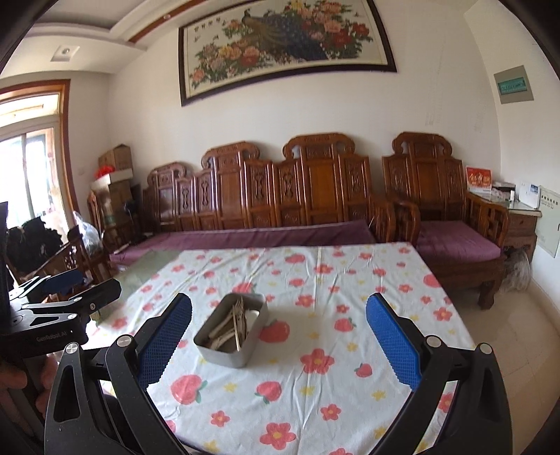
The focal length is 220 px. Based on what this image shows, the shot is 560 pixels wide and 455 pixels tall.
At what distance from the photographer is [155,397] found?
29.8 cm

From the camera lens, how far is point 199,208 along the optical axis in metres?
1.735

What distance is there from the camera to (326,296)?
1.934 feet

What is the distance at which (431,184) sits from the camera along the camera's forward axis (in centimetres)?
124.0

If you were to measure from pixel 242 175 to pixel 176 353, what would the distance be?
138.9cm

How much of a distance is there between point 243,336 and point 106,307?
0.599 m

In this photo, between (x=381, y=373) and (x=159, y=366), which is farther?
(x=381, y=373)

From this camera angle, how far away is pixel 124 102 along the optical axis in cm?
163.4

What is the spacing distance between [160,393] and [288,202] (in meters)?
1.392

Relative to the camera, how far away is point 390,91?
3.811 feet

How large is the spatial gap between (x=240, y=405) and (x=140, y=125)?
2.449 metres

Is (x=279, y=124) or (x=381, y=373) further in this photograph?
(x=279, y=124)

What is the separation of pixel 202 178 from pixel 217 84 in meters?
0.829

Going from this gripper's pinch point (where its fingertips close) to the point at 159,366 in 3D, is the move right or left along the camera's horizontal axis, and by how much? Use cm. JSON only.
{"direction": "left", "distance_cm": 5.5}

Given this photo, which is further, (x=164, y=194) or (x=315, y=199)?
(x=164, y=194)

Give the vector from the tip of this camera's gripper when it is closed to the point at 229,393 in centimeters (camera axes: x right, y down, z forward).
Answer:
(-9.7, 26.8, 19.8)

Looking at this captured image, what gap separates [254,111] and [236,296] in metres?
1.437

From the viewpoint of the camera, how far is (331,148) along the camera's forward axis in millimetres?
1402

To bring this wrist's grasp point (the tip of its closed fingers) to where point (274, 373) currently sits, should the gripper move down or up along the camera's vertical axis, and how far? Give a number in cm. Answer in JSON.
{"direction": "down", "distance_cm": 23.9}

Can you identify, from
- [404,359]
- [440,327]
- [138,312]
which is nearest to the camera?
[404,359]

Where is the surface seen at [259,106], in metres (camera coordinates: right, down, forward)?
(-0.148, -0.991, 1.439)

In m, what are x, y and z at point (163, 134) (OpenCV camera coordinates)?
(-1.100, -0.974, 1.680)

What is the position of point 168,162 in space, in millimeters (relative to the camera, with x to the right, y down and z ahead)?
(-1043, -699, 1773)

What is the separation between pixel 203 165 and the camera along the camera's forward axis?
1.664 meters

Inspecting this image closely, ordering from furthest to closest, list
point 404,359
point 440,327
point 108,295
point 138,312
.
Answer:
point 138,312, point 440,327, point 108,295, point 404,359

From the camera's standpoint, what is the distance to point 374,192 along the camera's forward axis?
1449 millimetres

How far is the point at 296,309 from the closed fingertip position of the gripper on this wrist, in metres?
0.461
